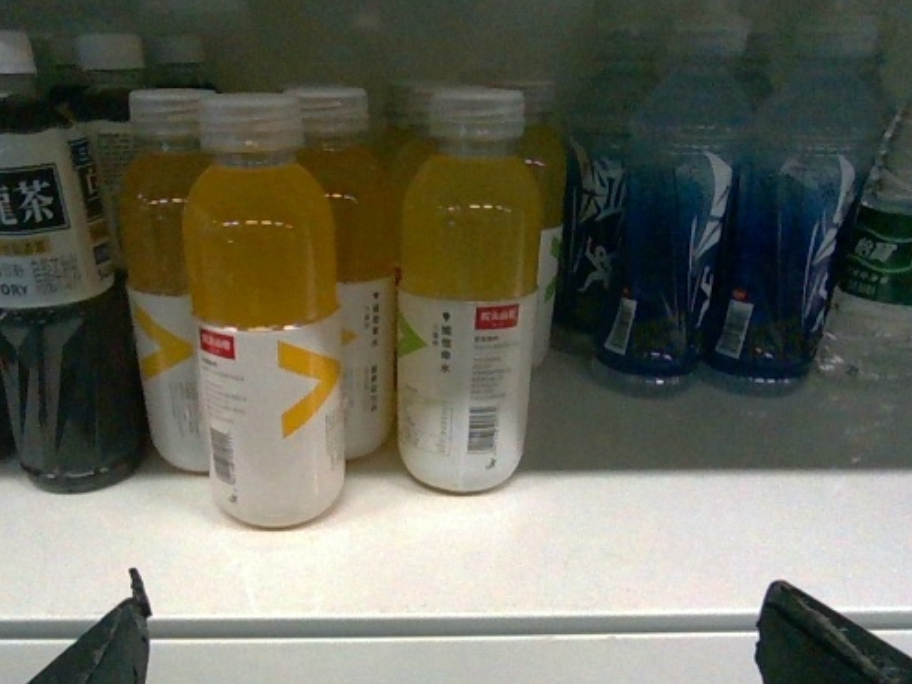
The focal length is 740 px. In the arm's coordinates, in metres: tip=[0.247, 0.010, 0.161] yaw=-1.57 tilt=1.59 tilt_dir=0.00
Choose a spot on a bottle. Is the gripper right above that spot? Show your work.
Bottle: pixel (21, 168)
Where the gripper would land: below the picture
Offset right in the picture ≈ -0.163 m
Offset up in the picture ≈ 0.242 m
Picture right, in the arm's axes = (cos(yaw), sin(yaw)) = (cos(-1.57), sin(-1.57)) = (0.001, -1.000)
Picture up, in the arm's axes = (-sin(yaw), cos(yaw)) = (1.000, 0.001)
Move = offset right × picture right + offset up × picture up = -0.163 × (0.001, -1.000) + 0.242 × (1.000, 0.001) = (0.242, 0.163) m
Goal = tip + move = (0.247, 0.010) + (0.242, 0.163) = (0.489, 0.173) m
Distance to move = √(0.242² + 0.163²) = 0.292 m
Lined up (within 0.02 m)? 0.292 ≥ 0.02, so no
